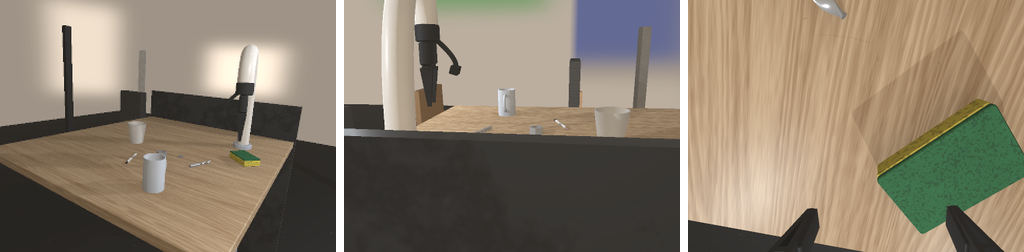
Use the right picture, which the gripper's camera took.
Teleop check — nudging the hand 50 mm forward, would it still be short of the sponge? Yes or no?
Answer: Yes
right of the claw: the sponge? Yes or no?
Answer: Yes
